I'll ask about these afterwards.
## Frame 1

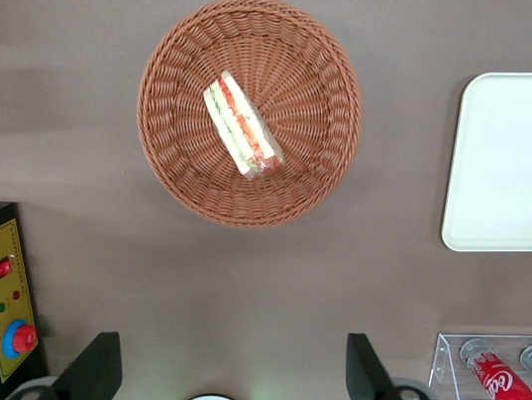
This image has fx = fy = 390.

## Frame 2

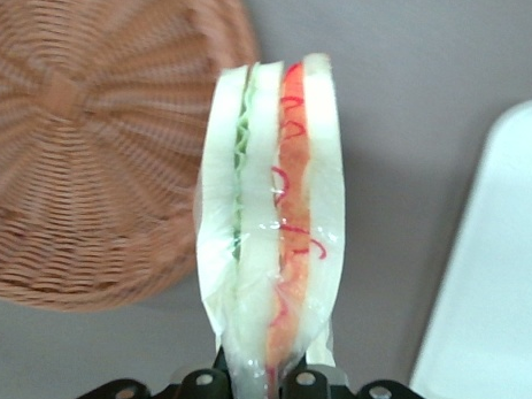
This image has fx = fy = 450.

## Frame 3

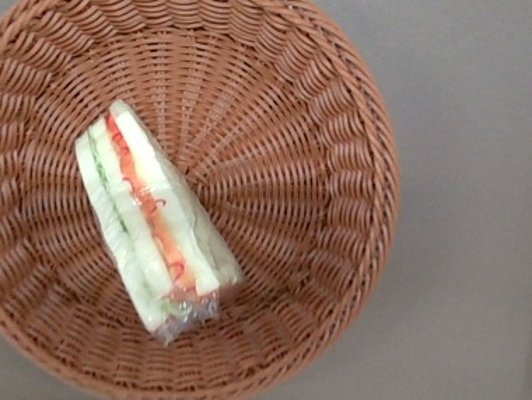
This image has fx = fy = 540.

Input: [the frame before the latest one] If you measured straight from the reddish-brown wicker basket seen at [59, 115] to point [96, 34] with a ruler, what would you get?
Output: 6.5 cm
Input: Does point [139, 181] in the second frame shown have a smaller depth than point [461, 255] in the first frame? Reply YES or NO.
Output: YES
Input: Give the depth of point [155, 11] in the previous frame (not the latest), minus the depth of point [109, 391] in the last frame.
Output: -5.9 cm
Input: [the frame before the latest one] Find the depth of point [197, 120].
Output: 31.6 cm
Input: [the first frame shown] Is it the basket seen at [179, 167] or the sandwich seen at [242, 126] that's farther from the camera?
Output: the basket
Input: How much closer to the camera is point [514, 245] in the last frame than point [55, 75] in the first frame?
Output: 11.8 cm
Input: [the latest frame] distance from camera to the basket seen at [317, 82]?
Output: 35.5 cm
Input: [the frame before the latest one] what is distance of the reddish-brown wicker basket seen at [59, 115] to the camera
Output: 33.3 cm
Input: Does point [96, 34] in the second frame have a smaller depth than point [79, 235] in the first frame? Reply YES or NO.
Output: YES
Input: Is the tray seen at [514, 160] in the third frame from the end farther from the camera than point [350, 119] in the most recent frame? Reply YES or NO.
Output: YES
